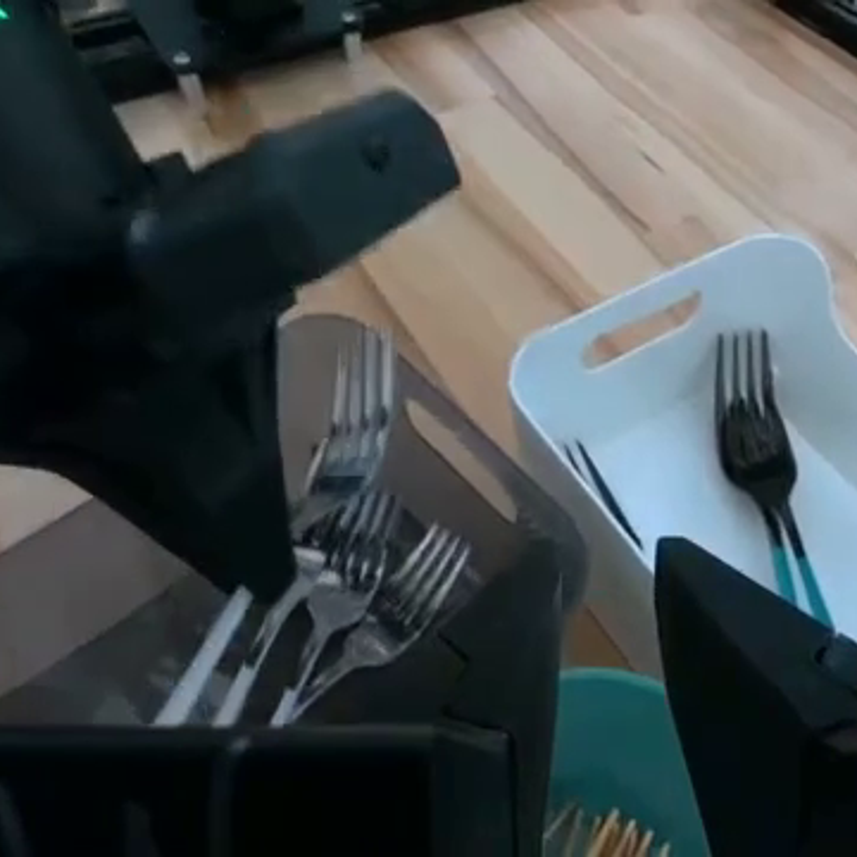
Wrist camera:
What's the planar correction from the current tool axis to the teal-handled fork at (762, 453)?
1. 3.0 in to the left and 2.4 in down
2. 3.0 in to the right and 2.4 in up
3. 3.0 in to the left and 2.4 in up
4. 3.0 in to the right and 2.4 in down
4
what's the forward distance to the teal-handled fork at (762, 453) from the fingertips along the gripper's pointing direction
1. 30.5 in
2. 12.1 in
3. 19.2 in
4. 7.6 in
4
